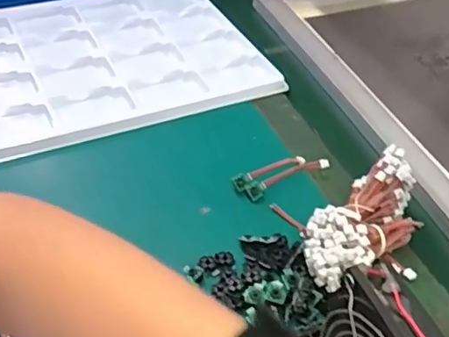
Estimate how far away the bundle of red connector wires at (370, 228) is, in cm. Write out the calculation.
Opposite edges: (308, 272), (414, 179)
True size ≈ 12.2 cm
Apparent size = √((414 - 308)² + (272 - 179)²) = 141 px
Focal length ≈ 550 px
Distance = focal length × true size / apparent size = 550 × 12.2 / 141 = 47.6 cm
